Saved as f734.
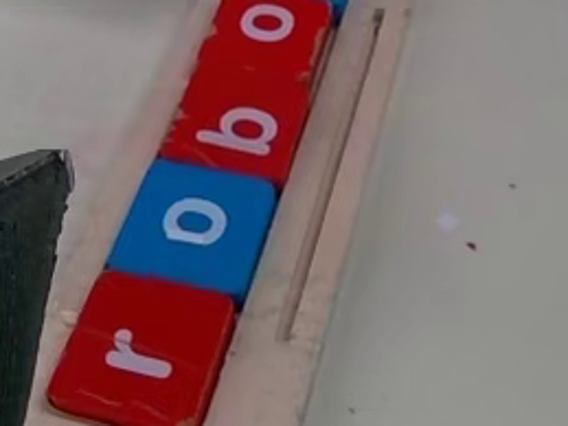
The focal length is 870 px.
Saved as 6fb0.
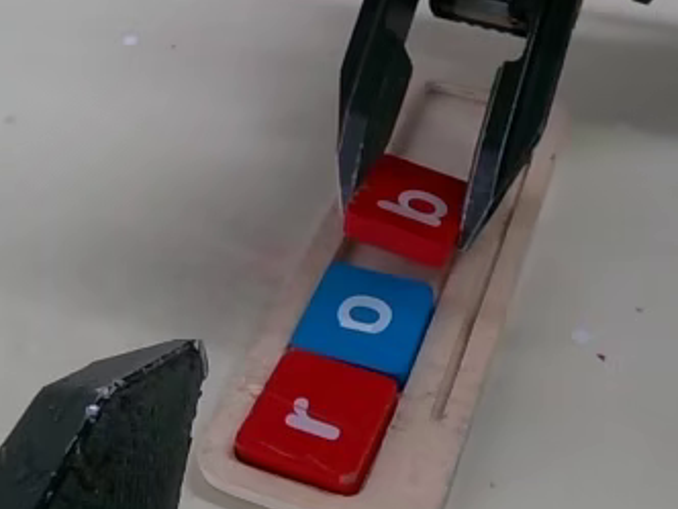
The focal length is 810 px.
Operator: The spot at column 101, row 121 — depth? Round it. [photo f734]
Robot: Approximately 22 centimeters
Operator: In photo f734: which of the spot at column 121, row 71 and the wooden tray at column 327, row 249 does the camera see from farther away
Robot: The spot at column 121, row 71
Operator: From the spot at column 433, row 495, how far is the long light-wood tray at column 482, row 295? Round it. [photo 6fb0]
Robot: Approximately 6 centimeters
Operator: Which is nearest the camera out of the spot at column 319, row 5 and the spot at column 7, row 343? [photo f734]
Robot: The spot at column 7, row 343
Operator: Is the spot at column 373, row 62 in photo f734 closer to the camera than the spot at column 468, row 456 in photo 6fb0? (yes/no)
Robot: No
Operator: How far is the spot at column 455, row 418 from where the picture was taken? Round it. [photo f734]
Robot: Approximately 18 centimeters
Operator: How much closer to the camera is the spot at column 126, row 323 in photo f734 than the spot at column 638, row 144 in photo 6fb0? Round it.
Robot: 8 centimeters
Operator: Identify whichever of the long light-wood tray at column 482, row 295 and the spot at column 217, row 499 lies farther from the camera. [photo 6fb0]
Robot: The long light-wood tray at column 482, row 295
